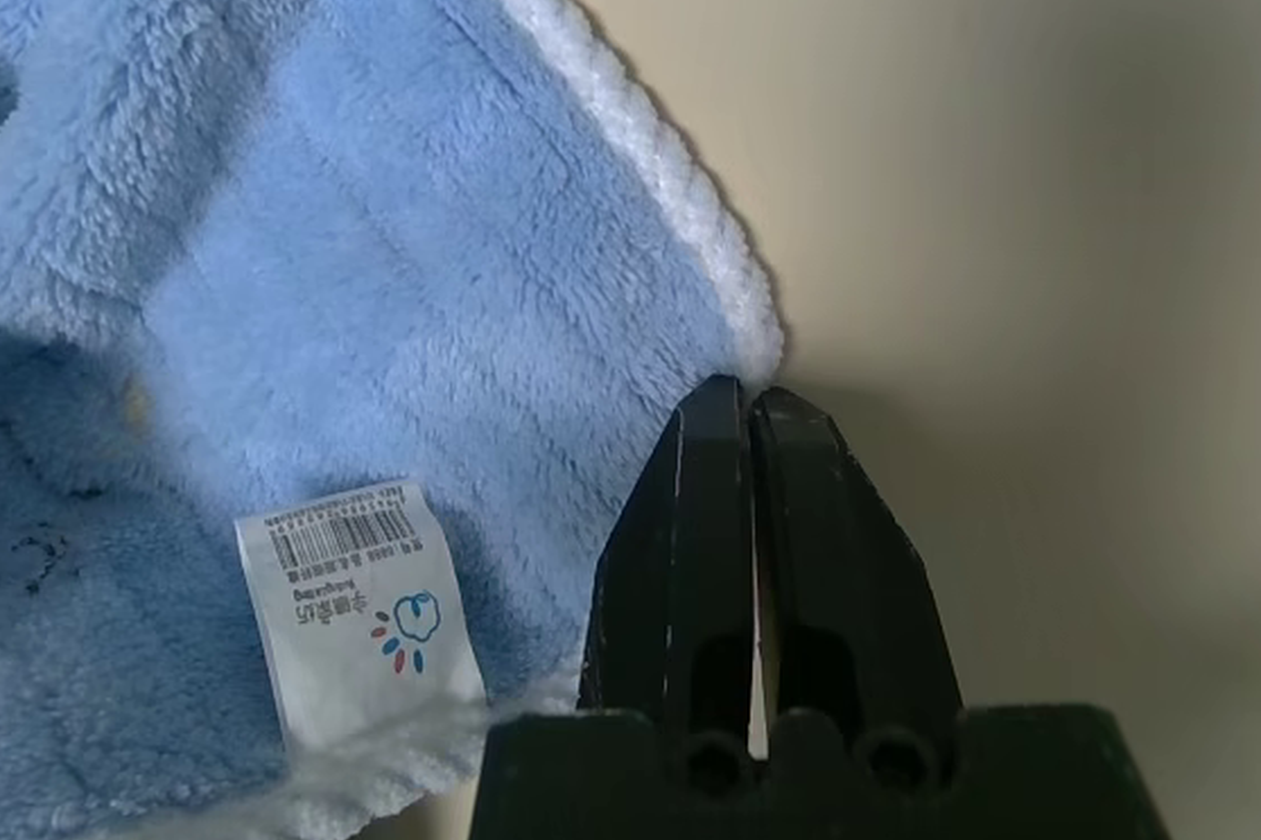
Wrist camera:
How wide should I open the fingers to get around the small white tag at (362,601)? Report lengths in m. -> Around 0.025 metres
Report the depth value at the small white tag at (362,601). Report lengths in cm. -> Around 11.5 centimetres
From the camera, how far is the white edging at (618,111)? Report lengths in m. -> Around 0.114 metres
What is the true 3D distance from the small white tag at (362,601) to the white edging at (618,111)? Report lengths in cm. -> Around 7.1 centimetres
